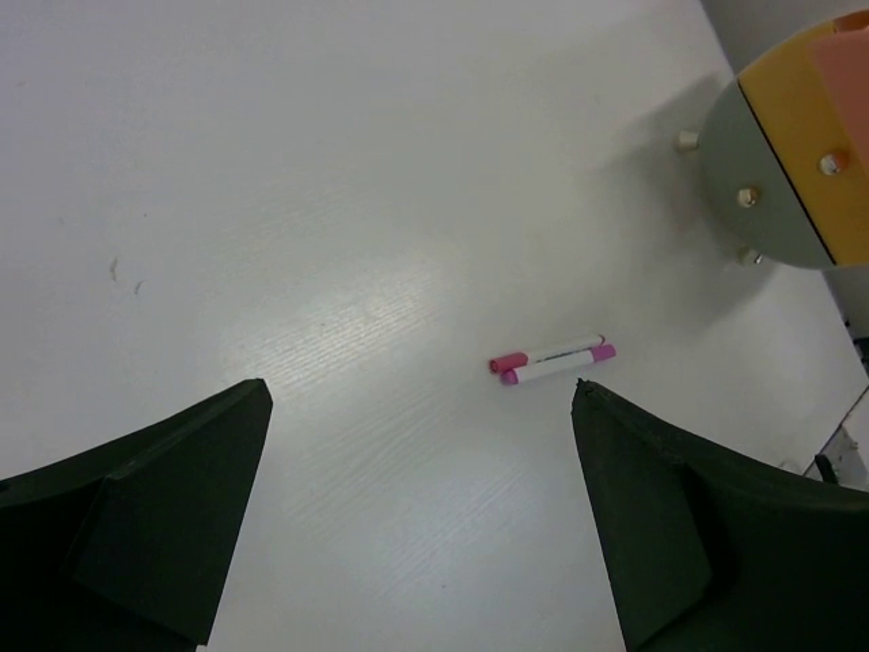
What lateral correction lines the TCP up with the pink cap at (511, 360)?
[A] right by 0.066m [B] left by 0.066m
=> A
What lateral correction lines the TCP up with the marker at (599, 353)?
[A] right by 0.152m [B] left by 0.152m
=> A
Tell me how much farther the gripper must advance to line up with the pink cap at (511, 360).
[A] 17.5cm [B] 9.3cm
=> A
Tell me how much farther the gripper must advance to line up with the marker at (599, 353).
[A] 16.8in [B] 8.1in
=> B
